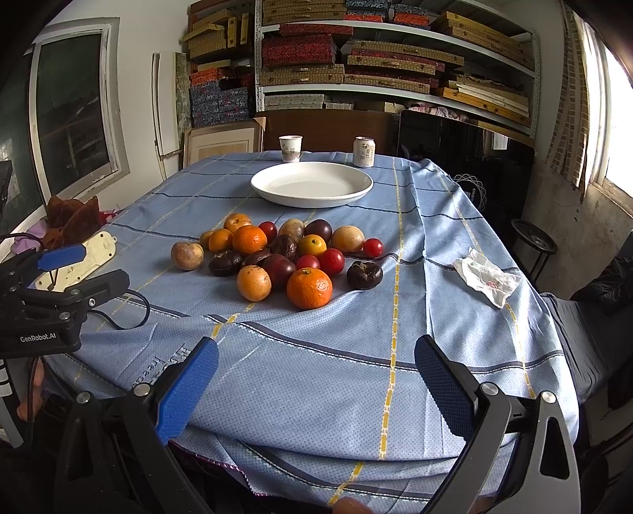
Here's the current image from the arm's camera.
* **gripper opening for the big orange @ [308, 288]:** 4.6 centimetres
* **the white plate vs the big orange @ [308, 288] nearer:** the big orange
